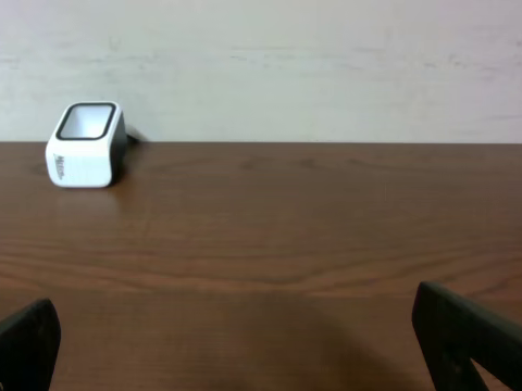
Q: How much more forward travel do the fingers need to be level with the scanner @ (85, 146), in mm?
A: 366 mm.
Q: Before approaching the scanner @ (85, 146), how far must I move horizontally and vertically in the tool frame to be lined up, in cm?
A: Left 18.5 cm, down 6.1 cm.
